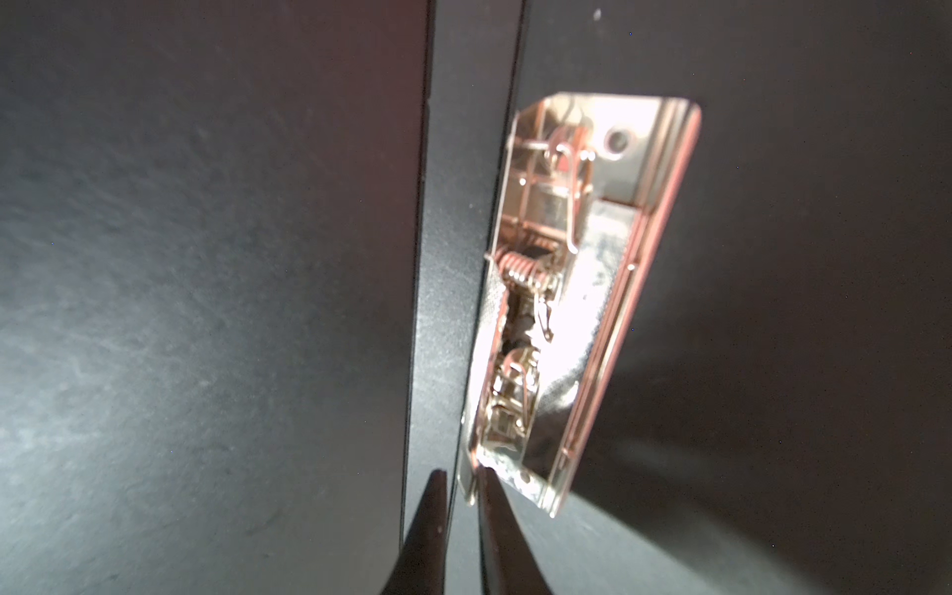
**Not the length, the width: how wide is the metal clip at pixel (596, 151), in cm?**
The metal clip at pixel (596, 151) is roughly 4.0 cm across.

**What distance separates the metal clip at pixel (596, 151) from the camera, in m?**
The range from the camera to the metal clip at pixel (596, 151) is 0.071 m.

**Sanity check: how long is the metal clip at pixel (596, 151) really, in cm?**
The longest visible dimension of the metal clip at pixel (596, 151) is 12.0 cm.

